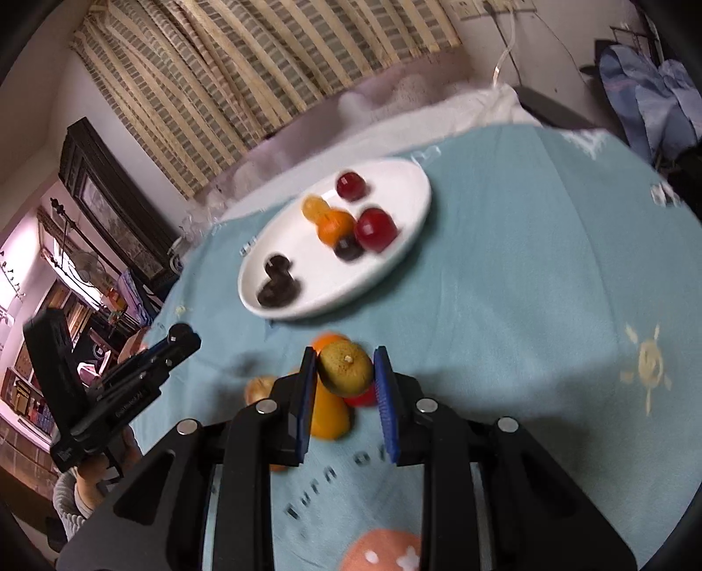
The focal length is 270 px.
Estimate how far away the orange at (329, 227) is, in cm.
30.6
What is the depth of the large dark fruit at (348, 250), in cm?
27.0
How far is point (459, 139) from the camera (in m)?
0.294
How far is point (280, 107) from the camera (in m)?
0.763
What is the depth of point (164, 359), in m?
0.172
